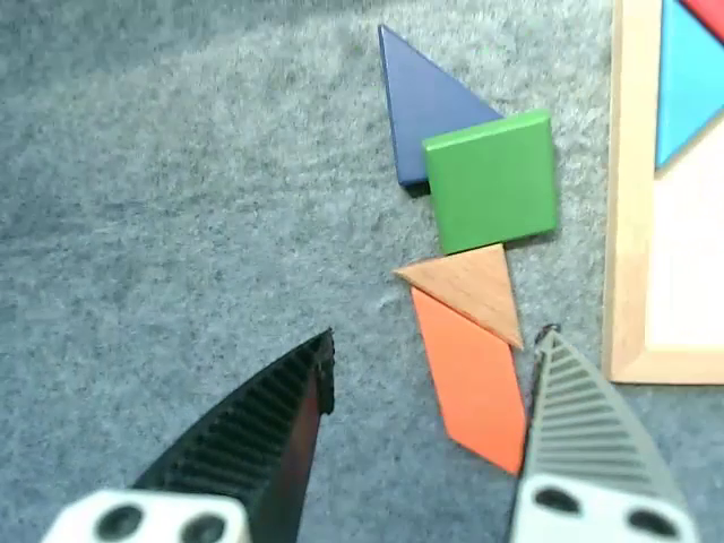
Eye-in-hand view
(1) the depth at the point at [53, 482], in meters?
Solution: 0.187 m
(2) the camera and the square wooden tray @ [625, 226] less than 0.11 m apart? Yes or no?
Solution: no
(3) please estimate depth for the green square @ [492, 182]
Answer in meters.
Solution: 0.148 m
(4) From where this photo was taken, how far away is the bare wooden triangle @ [470, 292], in meters?
Solution: 0.157 m
(5) what is distance of the counter @ [171, 170] to the camera
Answer in meters.
Solution: 0.173 m
(6) The counter @ [171, 170] from the square wooden tray @ [625, 226], distance, in meters?
Solution: 0.145 m
